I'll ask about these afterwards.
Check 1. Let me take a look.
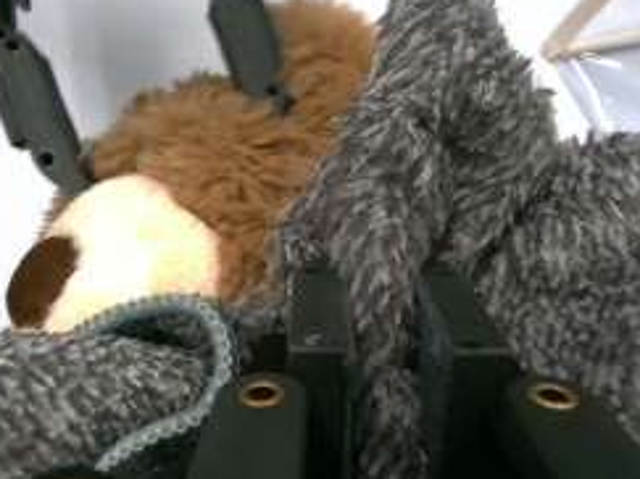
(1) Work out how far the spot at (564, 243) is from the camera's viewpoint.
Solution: Somewhere near 9.5cm.
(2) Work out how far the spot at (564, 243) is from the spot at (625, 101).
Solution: Around 24.8cm, point to point.
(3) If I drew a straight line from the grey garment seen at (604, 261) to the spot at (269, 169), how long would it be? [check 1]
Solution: They're about 7.6cm apart.
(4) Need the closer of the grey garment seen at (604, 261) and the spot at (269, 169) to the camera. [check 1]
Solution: The grey garment seen at (604, 261) is closer.
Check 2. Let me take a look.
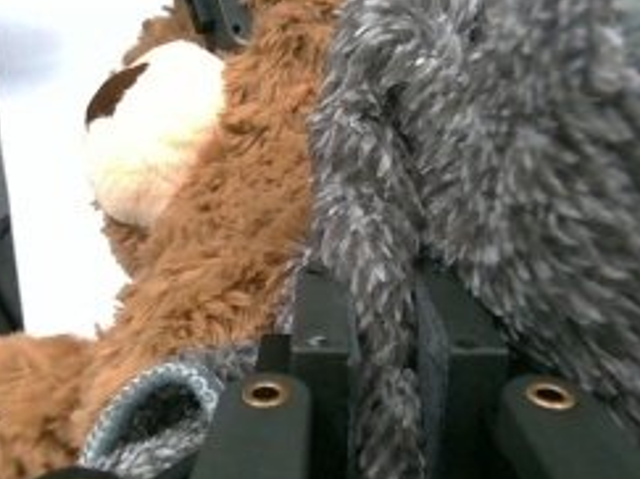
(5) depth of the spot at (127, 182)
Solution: Depth: 16.9cm.
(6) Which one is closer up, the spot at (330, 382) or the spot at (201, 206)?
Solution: Going with the spot at (330, 382).
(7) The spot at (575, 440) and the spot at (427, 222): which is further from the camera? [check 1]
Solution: Looks like the spot at (427, 222).
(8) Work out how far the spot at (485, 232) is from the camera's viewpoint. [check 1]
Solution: Maybe 9.7cm.
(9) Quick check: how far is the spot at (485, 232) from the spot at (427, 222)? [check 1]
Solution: Around 1.1cm.
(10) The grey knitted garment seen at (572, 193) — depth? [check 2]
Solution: 7.7cm from the camera.
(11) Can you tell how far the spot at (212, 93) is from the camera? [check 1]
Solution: I'd estimate 14.8cm.
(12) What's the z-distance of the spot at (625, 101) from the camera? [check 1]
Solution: That's 30.1cm.
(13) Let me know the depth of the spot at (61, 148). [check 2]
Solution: That's 30.2cm.
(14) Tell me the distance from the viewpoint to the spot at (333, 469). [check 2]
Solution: I'd estimate 7.6cm.
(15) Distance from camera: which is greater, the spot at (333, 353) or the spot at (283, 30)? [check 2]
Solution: The spot at (283, 30), by depth.
